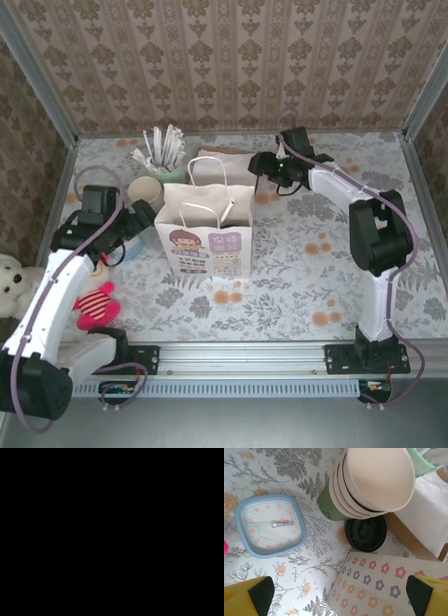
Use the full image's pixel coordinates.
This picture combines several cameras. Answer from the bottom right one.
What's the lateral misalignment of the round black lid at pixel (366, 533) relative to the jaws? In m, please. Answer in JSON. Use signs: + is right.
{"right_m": 0.059}

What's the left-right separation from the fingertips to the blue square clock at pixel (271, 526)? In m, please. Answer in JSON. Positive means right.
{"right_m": -0.102}

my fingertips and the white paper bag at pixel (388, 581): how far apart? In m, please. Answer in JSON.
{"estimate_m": 0.102}

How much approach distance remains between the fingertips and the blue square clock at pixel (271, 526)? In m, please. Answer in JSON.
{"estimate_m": 0.120}

